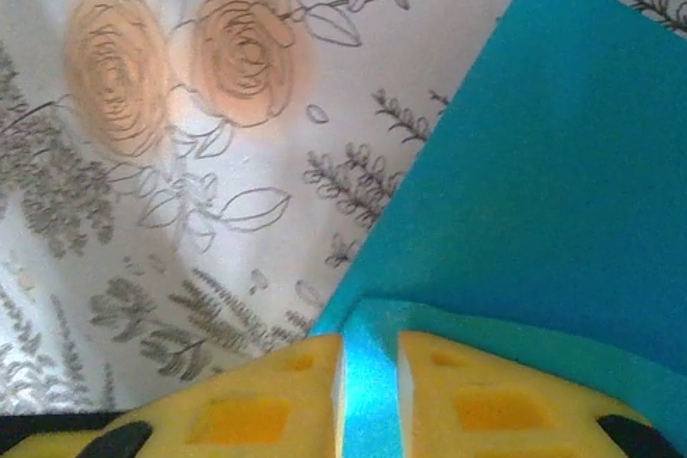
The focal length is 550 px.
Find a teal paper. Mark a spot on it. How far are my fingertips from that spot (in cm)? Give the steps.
Where the fingertips would meet: pixel (372, 358), depth: about 9.3 cm
Teal paper: pixel (606, 188), depth: about 7.2 cm
Ahead = object depth - fingertip depth = 7.2 - 9.3 = -2.1 cm
Right of the fingertips: about 3.1 cm
Down from the fingertips: about -3.0 cm
Total distance = sqrt(ahead^2 + right^2 + down^2) = sqrt((-2.1)^2 + 3.1^2 + (-3.0)^2) = 4.8 cm
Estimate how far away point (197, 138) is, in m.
0.12
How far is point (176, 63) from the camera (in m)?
0.12
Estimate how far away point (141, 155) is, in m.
0.13
